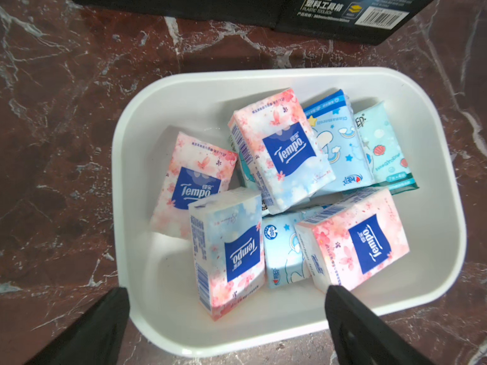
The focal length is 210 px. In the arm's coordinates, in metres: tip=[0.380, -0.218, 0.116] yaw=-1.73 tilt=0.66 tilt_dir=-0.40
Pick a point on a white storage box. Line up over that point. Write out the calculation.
White storage box: pixel (190, 102)
Where the gripper would land: (214, 269)
Offset right in the image ≈ -0.017 m
Offset up in the image ≈ 0.114 m
Image right, in the arm's axes = (cos(yaw), sin(yaw)) = (cos(-1.73), sin(-1.73)) = (-0.159, -0.987)
Image up, in the arm's axes = (-sin(yaw), cos(yaw)) = (0.987, -0.159)
Move = offset right × image right + offset up × image up = -0.017 × (-0.159, -0.987) + 0.114 × (0.987, -0.159) = (0.115, -0.001) m
New position = tip + move = (0.380, -0.218) + (0.115, -0.001) = (0.495, -0.219) m
Distance to move = √(0.115² + (-0.001)²) = 0.115 m
Lined up before moving (within 0.02 m)? 0.115 ≥ 0.02, so no
